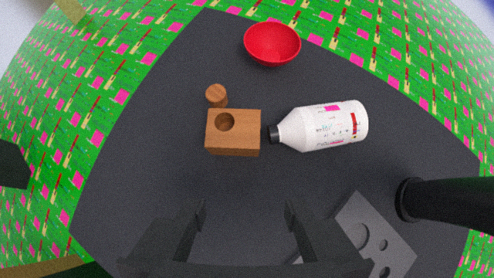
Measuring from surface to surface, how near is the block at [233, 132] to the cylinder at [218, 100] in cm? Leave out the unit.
2.1

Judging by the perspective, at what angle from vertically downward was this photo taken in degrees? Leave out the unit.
15

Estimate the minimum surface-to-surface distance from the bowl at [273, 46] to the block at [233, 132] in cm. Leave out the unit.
9.1

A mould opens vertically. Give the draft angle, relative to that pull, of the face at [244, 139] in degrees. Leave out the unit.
90

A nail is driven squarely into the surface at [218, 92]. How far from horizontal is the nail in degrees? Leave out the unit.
90

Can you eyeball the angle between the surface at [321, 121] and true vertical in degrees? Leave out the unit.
86

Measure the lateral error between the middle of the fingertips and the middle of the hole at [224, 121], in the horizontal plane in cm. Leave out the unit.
11.4

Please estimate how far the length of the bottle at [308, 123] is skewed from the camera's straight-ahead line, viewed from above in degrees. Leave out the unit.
84

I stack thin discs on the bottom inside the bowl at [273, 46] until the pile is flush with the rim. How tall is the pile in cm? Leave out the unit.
5.0

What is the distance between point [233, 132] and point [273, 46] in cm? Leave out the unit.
21.5

